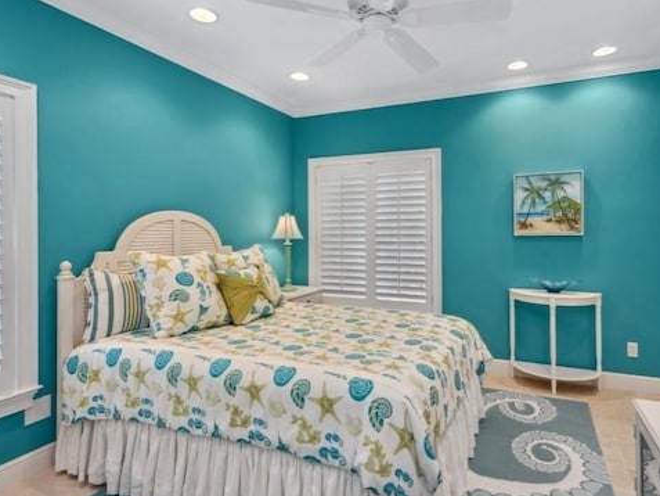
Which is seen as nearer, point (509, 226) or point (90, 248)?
point (90, 248)

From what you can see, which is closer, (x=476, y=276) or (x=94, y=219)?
(x=94, y=219)

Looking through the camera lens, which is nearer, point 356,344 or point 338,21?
point 356,344

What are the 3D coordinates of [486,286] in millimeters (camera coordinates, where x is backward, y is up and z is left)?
(-3711, -355, -1484)

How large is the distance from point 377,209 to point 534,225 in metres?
1.53

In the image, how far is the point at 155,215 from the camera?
3042 mm

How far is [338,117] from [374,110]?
0.42m

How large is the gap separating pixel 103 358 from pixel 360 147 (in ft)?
9.87

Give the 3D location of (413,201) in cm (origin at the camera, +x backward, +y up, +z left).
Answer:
(-401, 47, -85)

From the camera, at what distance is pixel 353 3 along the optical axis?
2011 millimetres

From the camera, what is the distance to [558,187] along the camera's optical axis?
336 cm

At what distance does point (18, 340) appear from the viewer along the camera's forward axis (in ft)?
7.62

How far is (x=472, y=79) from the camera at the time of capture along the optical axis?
140 inches

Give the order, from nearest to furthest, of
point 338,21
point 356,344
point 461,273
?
point 356,344 < point 338,21 < point 461,273

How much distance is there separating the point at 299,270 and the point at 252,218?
2.99ft

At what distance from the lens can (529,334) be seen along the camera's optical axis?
11.6 ft

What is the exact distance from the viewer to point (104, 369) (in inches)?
88.1

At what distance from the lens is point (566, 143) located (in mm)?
3340

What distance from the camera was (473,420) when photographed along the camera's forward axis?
2488mm

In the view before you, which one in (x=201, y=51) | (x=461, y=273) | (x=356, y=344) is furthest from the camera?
(x=461, y=273)

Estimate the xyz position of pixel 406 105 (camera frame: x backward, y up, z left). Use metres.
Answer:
(-4.04, 1.44, -0.78)

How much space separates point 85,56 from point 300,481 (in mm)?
2705

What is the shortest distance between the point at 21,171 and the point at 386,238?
2.89 meters
